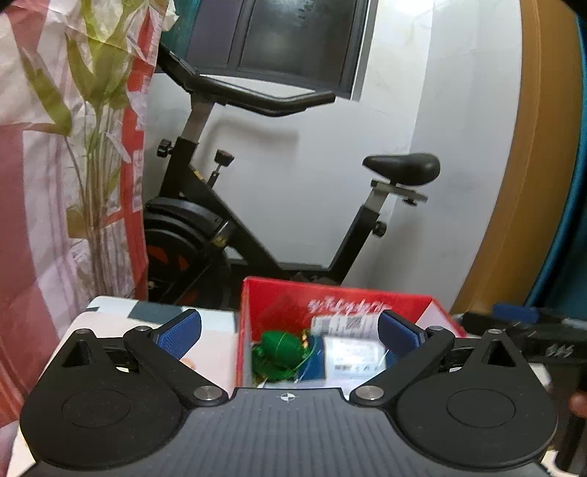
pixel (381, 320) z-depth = 0.134 m.
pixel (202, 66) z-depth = 0.948 m.
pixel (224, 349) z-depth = 0.398 m.
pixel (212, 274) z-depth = 0.837 m.
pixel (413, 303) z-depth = 0.405 m.
